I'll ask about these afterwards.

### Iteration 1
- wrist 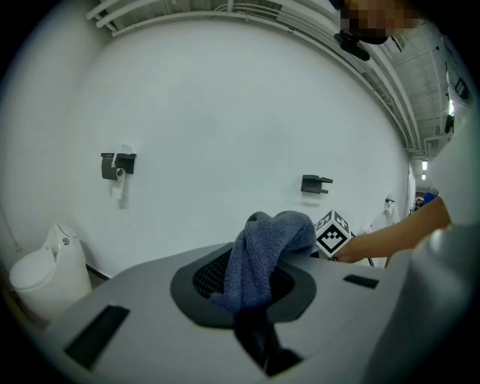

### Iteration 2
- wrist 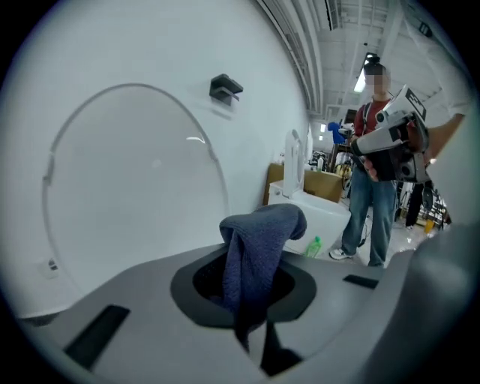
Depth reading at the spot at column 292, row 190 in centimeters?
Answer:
Approx. 79.7 cm
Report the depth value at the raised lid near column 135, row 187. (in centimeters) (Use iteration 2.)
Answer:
Approx. 13.1 cm
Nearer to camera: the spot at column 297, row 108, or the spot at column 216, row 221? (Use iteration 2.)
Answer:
The spot at column 216, row 221
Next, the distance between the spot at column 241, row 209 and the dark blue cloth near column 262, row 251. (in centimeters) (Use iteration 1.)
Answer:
Approx. 51.0 cm
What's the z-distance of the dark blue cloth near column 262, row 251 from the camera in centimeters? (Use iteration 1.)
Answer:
Approx. 7.2 cm
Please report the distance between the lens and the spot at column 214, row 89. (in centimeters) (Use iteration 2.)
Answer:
Approx. 46.3 cm
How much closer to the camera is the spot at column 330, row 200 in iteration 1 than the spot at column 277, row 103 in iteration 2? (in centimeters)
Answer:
43.2 cm
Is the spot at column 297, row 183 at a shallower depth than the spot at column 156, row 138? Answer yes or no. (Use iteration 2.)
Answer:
No
